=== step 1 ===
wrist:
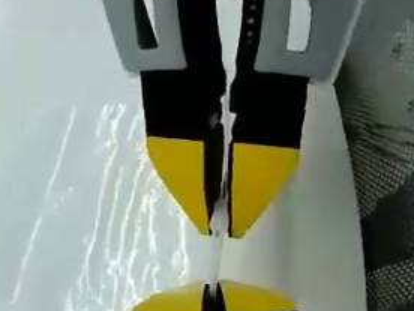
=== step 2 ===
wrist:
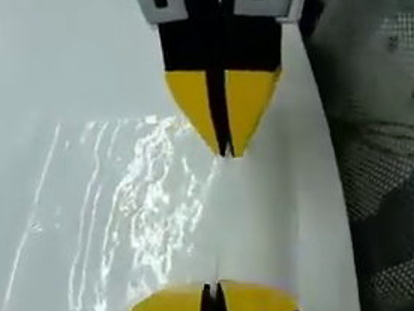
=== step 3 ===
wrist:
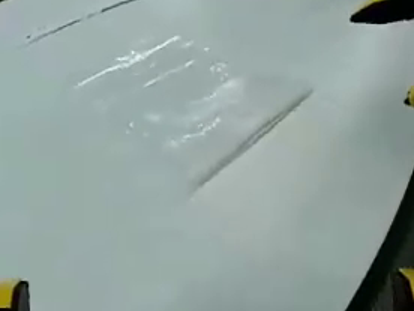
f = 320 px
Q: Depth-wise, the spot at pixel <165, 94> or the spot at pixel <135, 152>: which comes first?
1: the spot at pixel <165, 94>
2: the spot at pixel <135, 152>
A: 2
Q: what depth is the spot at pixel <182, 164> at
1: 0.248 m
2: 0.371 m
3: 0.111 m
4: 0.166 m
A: 1
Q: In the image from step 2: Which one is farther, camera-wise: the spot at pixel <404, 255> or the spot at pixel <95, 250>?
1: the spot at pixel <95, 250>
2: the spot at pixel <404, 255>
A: 1
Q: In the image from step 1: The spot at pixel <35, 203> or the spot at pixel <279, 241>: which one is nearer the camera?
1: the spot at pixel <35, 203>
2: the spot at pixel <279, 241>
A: 2
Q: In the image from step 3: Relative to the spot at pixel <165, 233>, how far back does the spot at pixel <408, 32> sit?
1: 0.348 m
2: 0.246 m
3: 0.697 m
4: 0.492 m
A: 2
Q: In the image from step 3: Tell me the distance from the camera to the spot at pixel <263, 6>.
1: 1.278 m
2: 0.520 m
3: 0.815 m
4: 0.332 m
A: 2
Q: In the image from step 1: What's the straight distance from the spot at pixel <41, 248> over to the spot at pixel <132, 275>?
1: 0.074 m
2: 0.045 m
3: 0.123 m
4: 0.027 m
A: 1
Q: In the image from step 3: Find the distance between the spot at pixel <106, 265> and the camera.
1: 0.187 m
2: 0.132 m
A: 1
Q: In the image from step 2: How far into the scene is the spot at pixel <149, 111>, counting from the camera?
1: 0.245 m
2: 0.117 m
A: 1
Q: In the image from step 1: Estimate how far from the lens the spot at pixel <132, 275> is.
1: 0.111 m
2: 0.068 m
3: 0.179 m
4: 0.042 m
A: 3
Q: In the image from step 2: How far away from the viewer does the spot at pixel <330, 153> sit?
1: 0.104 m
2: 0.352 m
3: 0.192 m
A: 3
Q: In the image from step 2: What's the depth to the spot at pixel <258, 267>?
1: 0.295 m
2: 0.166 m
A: 2
